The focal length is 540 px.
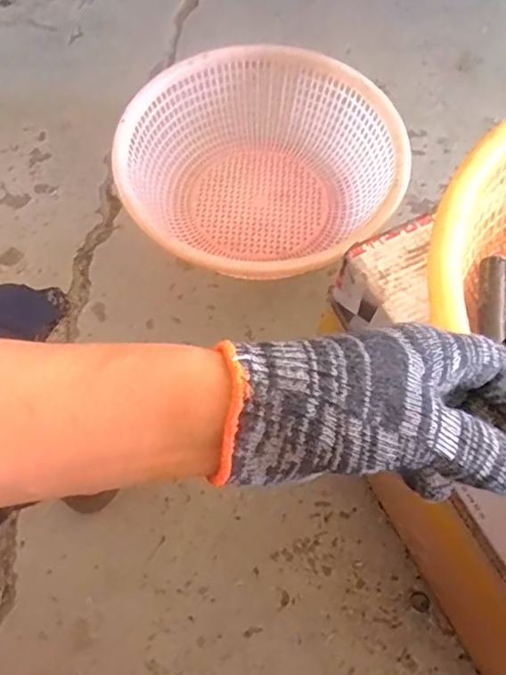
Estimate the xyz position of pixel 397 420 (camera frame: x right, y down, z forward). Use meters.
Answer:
(0.051, 0.029, 0.191)

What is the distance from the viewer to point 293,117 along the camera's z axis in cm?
88.1

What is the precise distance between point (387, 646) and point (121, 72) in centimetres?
100.6

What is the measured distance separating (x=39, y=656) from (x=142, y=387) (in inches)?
22.46

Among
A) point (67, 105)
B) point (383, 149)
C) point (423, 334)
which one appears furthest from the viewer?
point (67, 105)

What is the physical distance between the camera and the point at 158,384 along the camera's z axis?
0.196 m

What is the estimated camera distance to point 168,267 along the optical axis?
0.818 meters

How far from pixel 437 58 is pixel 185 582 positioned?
983mm

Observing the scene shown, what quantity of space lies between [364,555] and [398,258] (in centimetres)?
37.4

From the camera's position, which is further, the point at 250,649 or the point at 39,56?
the point at 39,56

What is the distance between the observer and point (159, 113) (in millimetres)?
835

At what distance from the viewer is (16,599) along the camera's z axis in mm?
629

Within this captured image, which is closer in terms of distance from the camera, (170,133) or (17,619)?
(17,619)

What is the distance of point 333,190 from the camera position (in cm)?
87.1

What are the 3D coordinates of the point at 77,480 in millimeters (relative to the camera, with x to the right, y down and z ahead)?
(-67, 55, 208)

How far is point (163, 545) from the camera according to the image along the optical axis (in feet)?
2.168

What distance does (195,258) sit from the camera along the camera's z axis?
69.1 centimetres

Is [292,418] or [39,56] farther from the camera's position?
[39,56]

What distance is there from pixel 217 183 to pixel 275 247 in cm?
15.1

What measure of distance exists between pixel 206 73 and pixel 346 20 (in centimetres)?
38.5

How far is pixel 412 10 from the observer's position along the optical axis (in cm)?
104.9

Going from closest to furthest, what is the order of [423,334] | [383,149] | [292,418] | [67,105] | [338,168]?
[292,418]
[423,334]
[383,149]
[338,168]
[67,105]

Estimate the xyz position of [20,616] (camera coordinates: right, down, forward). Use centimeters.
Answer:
(-26.7, 32.1, 62.3)
